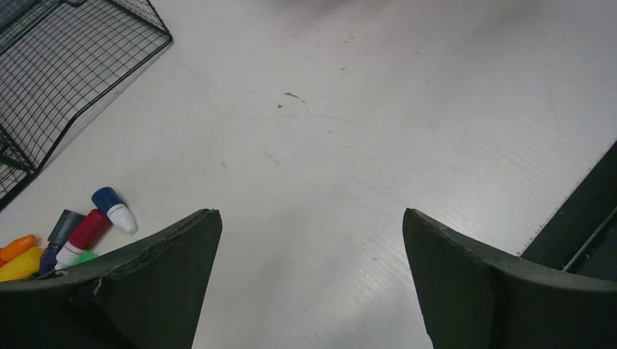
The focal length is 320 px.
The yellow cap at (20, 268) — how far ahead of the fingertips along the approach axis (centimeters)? 3.3 centimeters ahead.
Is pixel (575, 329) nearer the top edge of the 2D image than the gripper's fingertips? No.
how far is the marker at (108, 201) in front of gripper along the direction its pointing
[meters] 0.082 meters from the fingertips.
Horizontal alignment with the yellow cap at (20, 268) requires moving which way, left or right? The answer is left.
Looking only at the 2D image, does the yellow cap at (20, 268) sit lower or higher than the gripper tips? The yellow cap at (20, 268) is lower in the 2D image.
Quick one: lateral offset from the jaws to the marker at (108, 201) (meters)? Should be 0.184 meters to the left.
